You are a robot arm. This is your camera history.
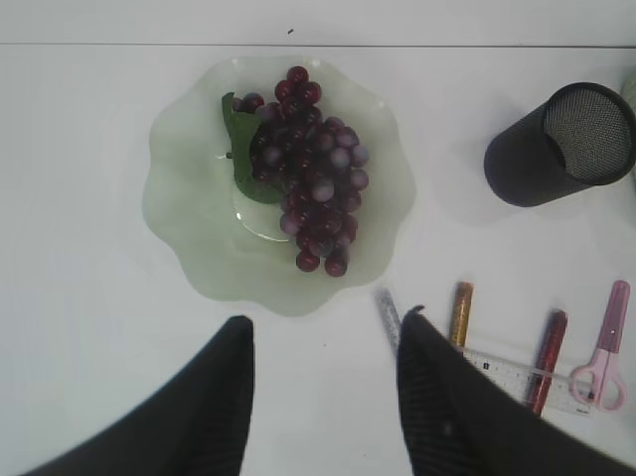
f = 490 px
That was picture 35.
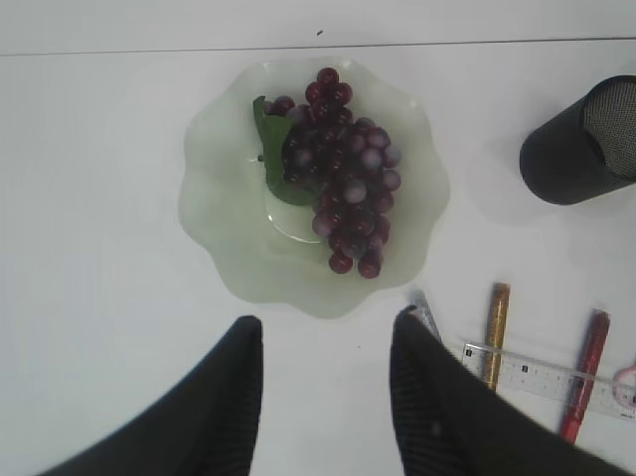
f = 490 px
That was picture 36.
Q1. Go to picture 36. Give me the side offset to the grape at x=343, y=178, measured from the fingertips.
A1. right by 1.5 centimetres

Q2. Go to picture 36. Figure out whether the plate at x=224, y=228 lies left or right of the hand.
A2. left

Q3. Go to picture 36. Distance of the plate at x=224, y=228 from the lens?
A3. 40.9 centimetres

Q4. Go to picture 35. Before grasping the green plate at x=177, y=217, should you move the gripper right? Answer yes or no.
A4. no

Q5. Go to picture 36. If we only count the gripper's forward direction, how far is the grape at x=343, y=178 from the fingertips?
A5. 26.3 centimetres

